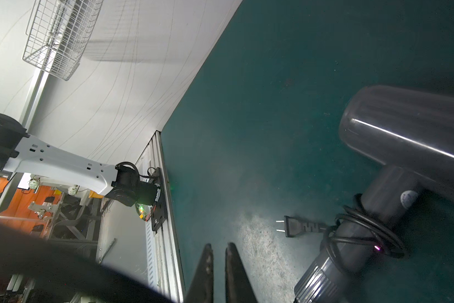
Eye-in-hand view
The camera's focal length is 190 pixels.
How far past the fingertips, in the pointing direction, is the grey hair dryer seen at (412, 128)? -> Something like 3.6 inches.
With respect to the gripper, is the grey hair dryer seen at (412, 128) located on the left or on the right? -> Right, I think.
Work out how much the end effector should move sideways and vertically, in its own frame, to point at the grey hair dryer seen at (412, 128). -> It's 6.7 inches to the right and 1.2 inches up in the gripper's frame.
